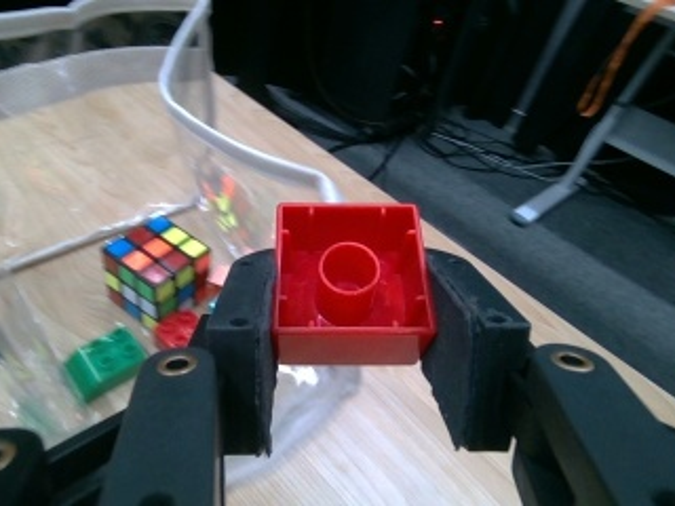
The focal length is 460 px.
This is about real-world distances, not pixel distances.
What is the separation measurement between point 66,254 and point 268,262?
0.357 meters

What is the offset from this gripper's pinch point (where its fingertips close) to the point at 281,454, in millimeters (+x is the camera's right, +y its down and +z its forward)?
(-39, 127, 188)

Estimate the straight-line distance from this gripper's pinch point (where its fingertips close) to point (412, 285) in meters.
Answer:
0.021

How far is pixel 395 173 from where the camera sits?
1770 mm

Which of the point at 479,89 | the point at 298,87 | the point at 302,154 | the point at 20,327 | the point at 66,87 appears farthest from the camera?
the point at 479,89

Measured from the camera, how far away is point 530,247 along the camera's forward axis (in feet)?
5.285

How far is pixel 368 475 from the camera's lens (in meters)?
0.305

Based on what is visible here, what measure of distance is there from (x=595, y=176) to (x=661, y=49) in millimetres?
561

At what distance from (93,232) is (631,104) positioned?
1.834 metres

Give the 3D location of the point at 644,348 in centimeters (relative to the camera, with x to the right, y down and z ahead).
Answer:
(88.4, 27.7, 137.5)

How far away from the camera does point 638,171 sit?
73.82 inches

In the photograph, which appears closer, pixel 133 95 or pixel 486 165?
pixel 133 95

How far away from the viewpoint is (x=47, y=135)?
1.585ft

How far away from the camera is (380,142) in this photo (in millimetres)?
1884

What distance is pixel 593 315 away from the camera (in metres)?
1.438

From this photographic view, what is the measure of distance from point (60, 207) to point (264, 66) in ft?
4.693

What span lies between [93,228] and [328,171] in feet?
0.858

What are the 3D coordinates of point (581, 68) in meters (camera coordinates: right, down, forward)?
(0.930, -0.708, 1.811)

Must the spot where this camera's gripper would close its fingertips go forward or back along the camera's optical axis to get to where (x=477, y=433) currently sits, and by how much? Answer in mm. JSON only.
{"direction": "back", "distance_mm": 37}

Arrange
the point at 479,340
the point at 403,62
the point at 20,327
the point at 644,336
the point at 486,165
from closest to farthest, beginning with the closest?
the point at 479,340 < the point at 20,327 < the point at 644,336 < the point at 403,62 < the point at 486,165

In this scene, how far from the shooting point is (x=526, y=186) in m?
1.887

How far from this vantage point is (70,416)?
0.940 ft

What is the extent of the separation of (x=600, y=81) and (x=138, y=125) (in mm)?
1270

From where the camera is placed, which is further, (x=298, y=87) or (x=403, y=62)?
(x=298, y=87)

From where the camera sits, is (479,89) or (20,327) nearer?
(20,327)

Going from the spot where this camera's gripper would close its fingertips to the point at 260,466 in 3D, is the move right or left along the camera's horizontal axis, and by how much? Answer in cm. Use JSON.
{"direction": "left", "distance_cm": 5.2}

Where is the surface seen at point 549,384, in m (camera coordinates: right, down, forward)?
(0.028, 0.018, 0.063)
